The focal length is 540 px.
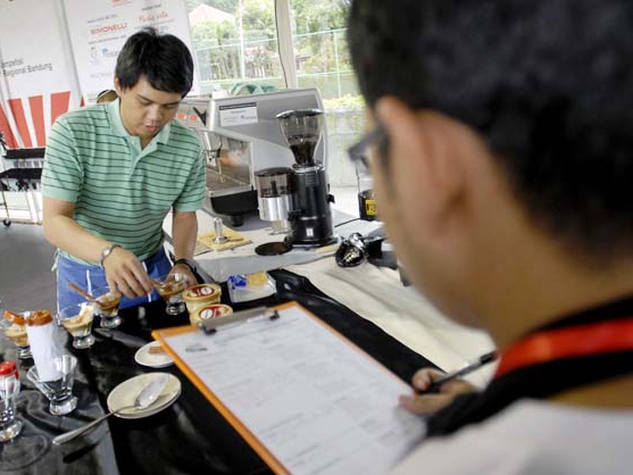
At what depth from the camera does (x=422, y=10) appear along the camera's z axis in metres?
0.35

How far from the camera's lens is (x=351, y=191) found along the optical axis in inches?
163

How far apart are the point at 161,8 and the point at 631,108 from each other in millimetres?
4662

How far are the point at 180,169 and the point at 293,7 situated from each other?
2.54 m

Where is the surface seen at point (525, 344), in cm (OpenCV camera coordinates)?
(14, 7, 35)

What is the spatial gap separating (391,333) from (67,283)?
4.04 ft

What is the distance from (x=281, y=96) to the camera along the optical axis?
2.24m

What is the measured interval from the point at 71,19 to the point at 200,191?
403 centimetres

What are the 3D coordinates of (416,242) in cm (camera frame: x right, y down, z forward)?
(8, 0, 42)

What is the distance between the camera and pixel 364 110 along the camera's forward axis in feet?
1.43

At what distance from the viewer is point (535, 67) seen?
31cm

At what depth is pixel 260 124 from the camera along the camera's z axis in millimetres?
2206

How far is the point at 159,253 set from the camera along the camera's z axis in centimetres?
204

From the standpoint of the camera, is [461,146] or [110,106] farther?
[110,106]

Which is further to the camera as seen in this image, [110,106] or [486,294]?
[110,106]

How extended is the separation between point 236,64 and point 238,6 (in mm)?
433

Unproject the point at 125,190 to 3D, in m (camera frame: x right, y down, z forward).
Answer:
(-0.65, -0.16, 1.83)

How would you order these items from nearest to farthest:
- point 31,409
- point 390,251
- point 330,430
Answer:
1. point 330,430
2. point 31,409
3. point 390,251

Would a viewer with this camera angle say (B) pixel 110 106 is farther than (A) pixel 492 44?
Yes

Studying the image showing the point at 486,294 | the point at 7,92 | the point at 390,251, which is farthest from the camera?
the point at 7,92

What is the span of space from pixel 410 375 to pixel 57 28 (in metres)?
5.40

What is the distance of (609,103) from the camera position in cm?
31

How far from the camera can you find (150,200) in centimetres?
192
